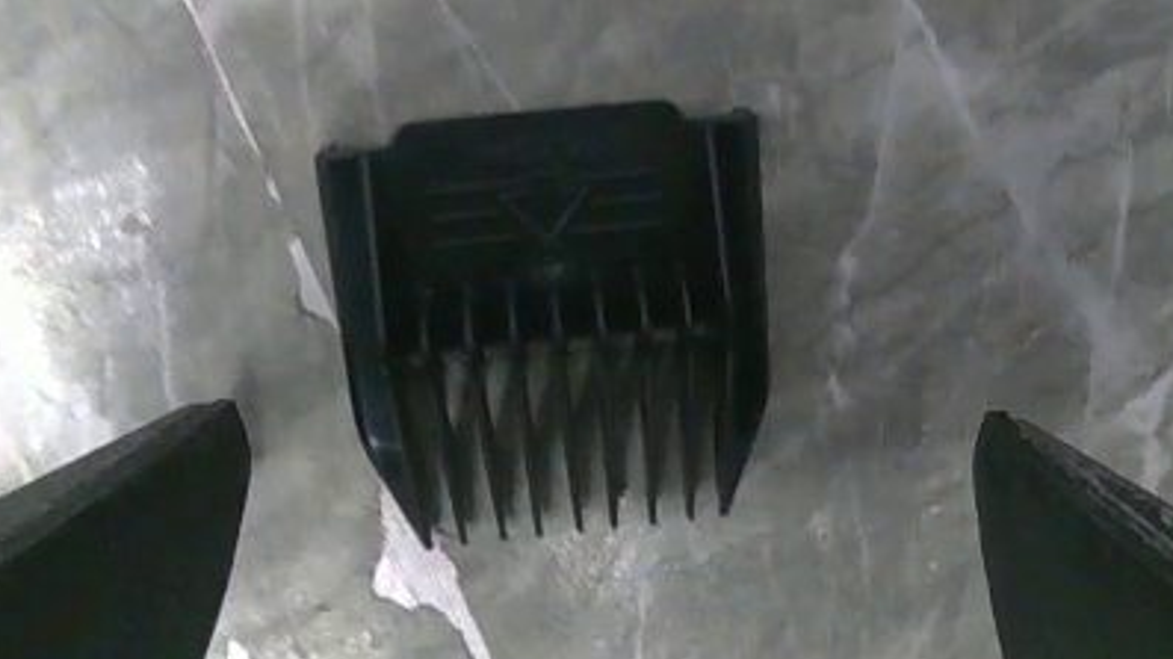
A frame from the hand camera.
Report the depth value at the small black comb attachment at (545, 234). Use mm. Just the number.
149

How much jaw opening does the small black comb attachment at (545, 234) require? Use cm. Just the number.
5.0

